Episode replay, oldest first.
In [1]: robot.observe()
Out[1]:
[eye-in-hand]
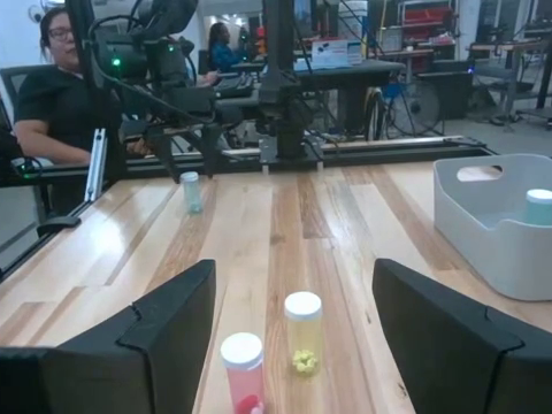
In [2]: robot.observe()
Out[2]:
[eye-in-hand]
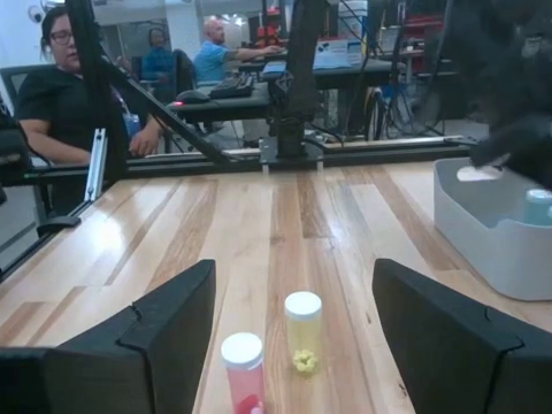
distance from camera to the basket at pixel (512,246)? 0.345 m.
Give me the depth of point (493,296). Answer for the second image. 0.364 m.
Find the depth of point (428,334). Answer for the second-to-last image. 0.078 m.
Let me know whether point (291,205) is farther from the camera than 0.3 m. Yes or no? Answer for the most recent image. Yes.
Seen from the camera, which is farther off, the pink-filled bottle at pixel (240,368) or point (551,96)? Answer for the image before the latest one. Point (551,96).
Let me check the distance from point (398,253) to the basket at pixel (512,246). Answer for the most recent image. 0.121 m.
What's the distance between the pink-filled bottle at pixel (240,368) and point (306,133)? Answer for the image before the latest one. 0.595 m.
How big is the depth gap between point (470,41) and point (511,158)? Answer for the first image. 3.414 m.
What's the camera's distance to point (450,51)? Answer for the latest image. 0.376 m.
